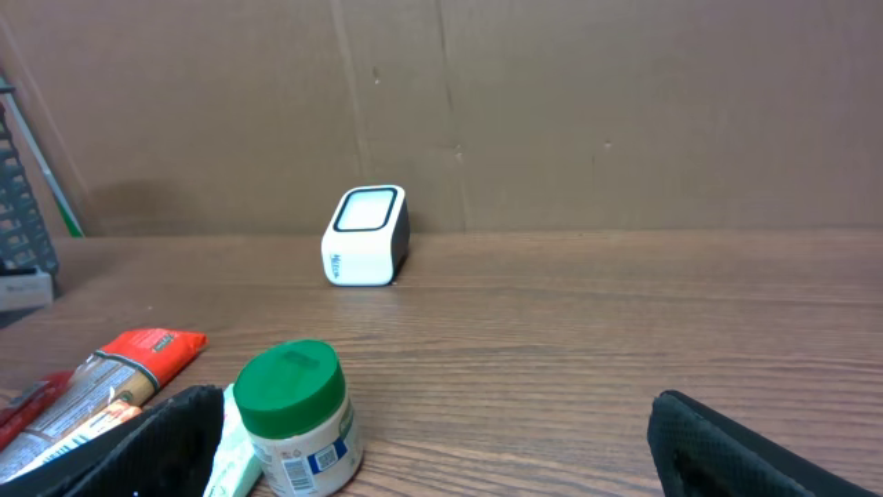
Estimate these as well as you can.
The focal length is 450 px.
(1) If you trim the photo inward from its right edge, which gets cut off first, the jar at pixel x=290, y=388 or the pasta package at pixel x=130, y=367?
A) the jar
B) the pasta package
Solution: A
(2) Could a small rightward step, from the camera's view, help line the gripper up with the pasta package at pixel x=130, y=367?
A) no
B) yes
Solution: A
(3) Does the pasta package at pixel x=130, y=367 fail to be nearer the camera than the jar at pixel x=290, y=388?
A) yes
B) no
Solution: A
(4) After exchanging the two side halves of this picture, would the right half contain the jar at pixel x=290, y=388?
A) yes
B) no
Solution: A
